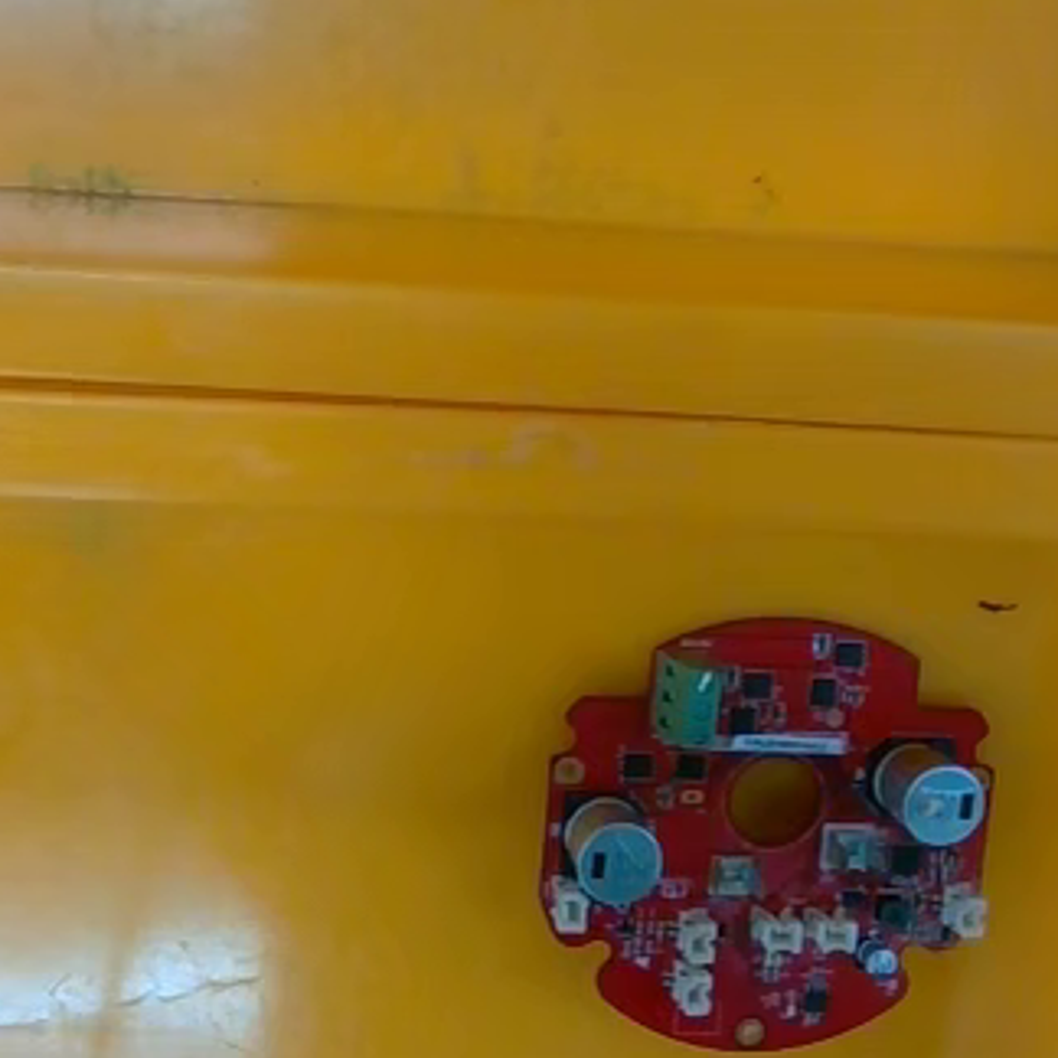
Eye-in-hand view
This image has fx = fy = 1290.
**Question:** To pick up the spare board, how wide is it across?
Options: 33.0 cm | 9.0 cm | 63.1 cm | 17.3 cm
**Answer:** 9.0 cm

